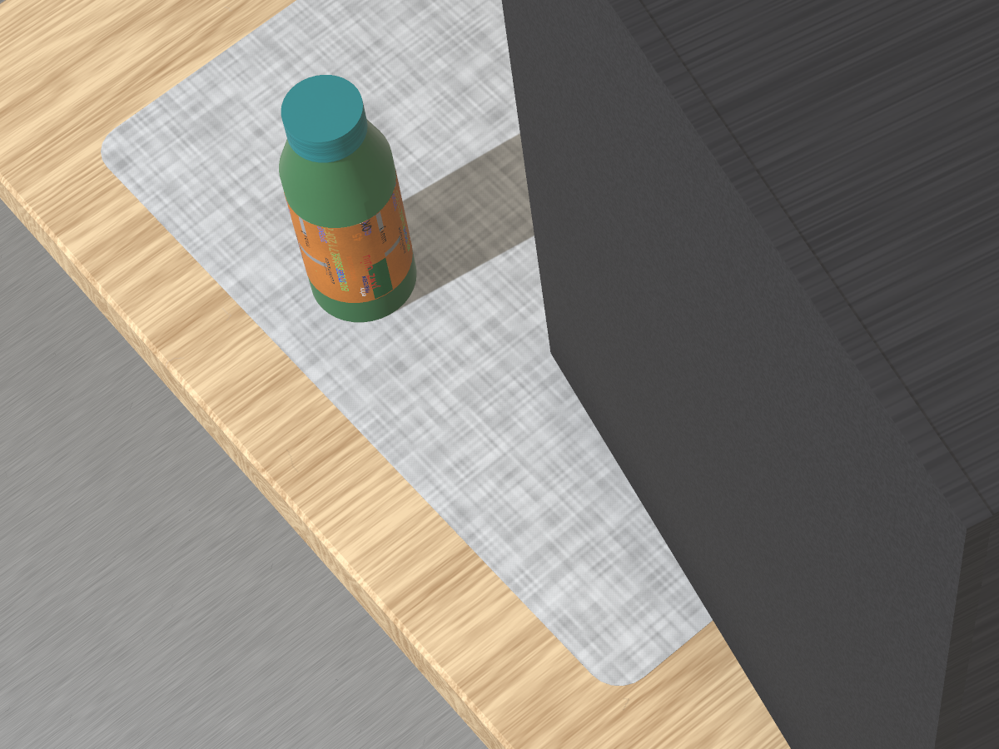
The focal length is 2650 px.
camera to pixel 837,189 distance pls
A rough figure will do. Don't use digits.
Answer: Sixty-nine centimetres.
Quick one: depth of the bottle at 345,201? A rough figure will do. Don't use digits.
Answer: Ninety-eight centimetres.
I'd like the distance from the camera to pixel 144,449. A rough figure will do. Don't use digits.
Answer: Two hundred nine centimetres.
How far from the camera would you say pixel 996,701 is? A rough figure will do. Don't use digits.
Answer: Ninety-four centimetres.
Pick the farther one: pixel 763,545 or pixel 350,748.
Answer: Pixel 350,748.
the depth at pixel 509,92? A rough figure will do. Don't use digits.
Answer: One hundred ten centimetres.
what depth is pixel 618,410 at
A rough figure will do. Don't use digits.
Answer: Ninety-six centimetres.
